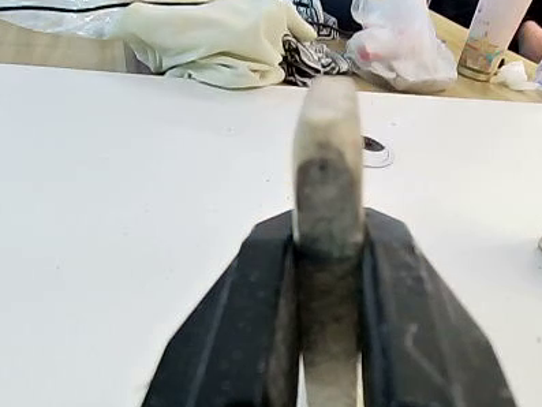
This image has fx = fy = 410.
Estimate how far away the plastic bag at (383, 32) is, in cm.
54.7
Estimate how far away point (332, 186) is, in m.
0.07
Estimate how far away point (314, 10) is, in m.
0.65
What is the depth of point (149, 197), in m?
0.25
